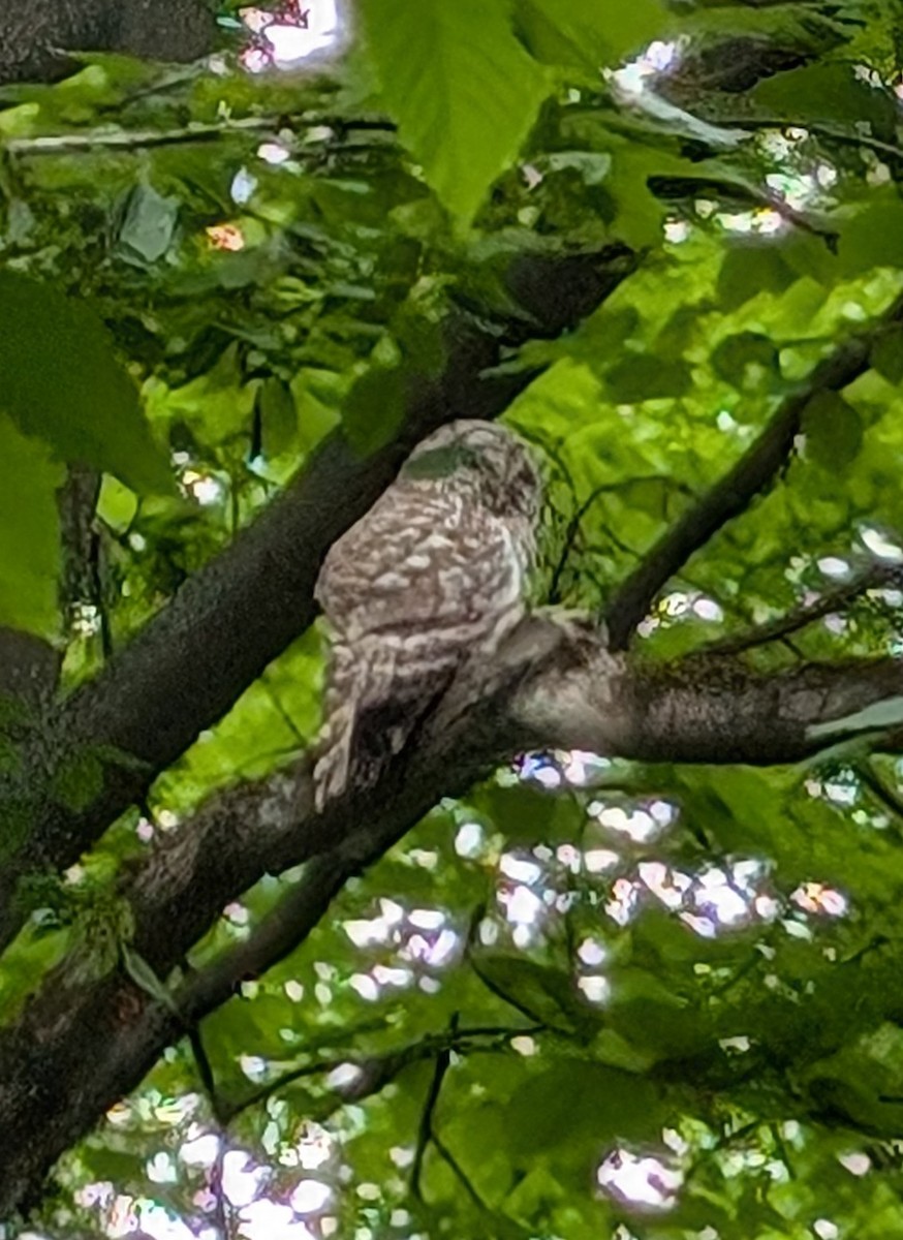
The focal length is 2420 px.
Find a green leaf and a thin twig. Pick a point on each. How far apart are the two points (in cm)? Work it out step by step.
Green leaf: at (581, 1108), depth ≈ 196.9 cm
Thin twig: at (428, 1114), depth ≈ 287.0 cm
Gap across the image ≈ 23.1 cm
Depth gap = 287.0 − 196.9 = 90.1 cm
Straight-line distance = √(gap across the image² + depth gap²) = √(23.1² + 90.1²) = 93.0 cm
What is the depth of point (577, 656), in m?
2.334
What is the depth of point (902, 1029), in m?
2.389
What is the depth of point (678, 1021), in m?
2.282
